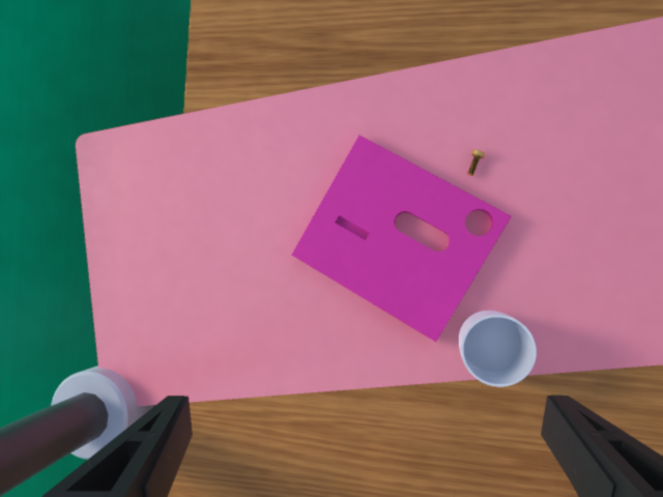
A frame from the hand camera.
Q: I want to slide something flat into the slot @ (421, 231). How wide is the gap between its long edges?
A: Approx. 2.0 cm.
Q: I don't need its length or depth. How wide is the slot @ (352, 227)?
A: Approx. 0.8 cm.
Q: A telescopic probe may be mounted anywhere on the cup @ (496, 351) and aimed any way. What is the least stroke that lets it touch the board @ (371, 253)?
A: Approx. 1.3 cm.
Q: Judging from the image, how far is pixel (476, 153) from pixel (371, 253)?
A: Approx. 13.0 cm.
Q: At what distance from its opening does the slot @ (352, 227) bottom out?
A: Approx. 0.5 cm.
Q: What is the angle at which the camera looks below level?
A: Approx. 79 degrees.
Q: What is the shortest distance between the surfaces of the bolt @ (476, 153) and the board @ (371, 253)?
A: Approx. 1.6 cm.
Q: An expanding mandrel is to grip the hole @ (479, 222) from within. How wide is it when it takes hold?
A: Approx. 2.4 cm.
